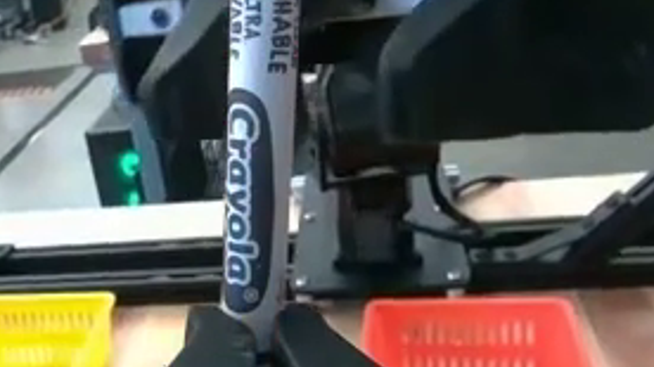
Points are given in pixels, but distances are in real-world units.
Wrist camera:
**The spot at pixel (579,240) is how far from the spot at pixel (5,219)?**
roughly 54.1 cm

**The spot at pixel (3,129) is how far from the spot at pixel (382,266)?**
roughly 373.7 cm

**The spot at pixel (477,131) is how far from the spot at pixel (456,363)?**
roughly 36.3 cm

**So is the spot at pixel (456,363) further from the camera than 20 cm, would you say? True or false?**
true

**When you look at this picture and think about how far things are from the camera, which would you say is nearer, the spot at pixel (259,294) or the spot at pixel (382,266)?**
the spot at pixel (259,294)

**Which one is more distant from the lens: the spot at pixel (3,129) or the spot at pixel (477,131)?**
the spot at pixel (3,129)

